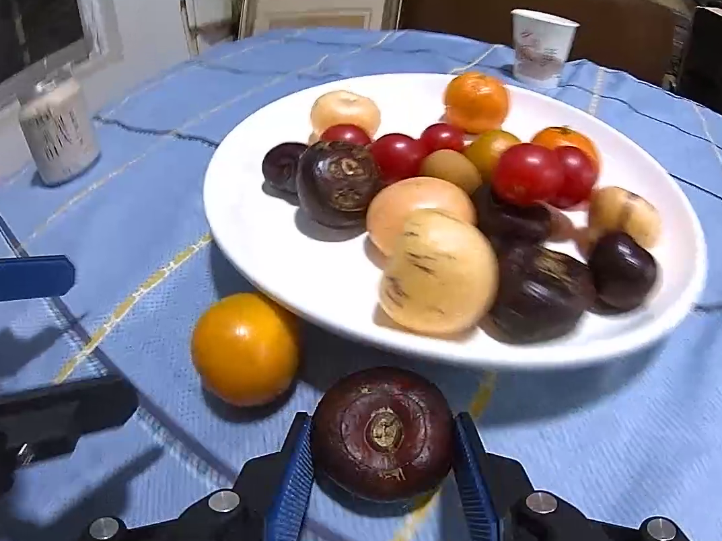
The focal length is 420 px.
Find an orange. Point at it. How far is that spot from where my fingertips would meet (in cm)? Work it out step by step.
Where the fingertips would meet: pixel (388, 433), depth ≈ 12.9 cm
Orange: pixel (245, 350), depth ≈ 12.1 cm
Ahead = object depth - fingertip depth = 12.1 - 12.9 = -0.8 cm
Right of the fingertips ≈ -4.3 cm
Down from the fingertips ≈ -2.7 cm
Total distance = √(ahead² + right² + down²) = √((-0.8)² + (-4.3)² + (-2.7)²) = 5.1 cm
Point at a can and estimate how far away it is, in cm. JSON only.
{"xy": [54, 123], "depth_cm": 22.8}
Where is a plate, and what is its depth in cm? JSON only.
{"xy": [323, 275], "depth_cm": 17.2}
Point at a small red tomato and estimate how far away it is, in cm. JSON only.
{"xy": [525, 171], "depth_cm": 15.3}
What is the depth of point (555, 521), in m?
0.070
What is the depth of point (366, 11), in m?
1.059
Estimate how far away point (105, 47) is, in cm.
89.0
